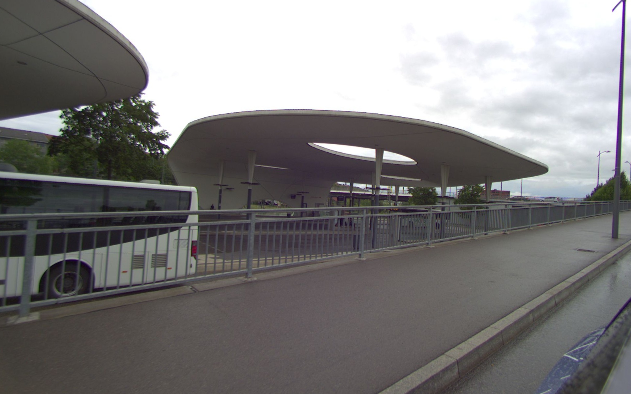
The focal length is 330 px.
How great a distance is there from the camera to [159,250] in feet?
31.3

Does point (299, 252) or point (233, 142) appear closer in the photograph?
point (299, 252)

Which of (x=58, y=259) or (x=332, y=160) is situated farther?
(x=332, y=160)

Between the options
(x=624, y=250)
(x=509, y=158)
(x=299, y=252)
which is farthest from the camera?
(x=509, y=158)

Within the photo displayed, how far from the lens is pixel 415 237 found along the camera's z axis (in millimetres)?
7647

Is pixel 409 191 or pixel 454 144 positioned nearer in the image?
pixel 454 144

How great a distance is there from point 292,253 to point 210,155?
20059 millimetres

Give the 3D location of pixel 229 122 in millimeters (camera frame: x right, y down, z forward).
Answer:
(-5399, -4491, 20486)

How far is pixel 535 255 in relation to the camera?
7.17m

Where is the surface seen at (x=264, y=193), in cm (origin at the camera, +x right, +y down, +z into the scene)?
(-815, -52, 5276)

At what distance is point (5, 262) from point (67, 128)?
14443 millimetres

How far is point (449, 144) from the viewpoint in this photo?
21922 mm

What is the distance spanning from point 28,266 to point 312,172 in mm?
39836

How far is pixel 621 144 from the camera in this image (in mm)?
11101

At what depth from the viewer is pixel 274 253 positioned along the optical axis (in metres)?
17.2

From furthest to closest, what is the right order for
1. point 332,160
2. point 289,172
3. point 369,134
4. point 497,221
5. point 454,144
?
1. point 289,172
2. point 332,160
3. point 454,144
4. point 369,134
5. point 497,221

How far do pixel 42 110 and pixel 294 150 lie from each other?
17.3m

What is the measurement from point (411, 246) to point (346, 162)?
88.1 feet

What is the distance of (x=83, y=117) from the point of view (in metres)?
18.6

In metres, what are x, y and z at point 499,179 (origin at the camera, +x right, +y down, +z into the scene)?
(21.80, -2.05, 38.99)

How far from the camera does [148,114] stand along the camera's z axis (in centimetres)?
2116

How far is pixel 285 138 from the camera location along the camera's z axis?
71.2 feet

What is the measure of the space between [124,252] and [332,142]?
15.6 metres
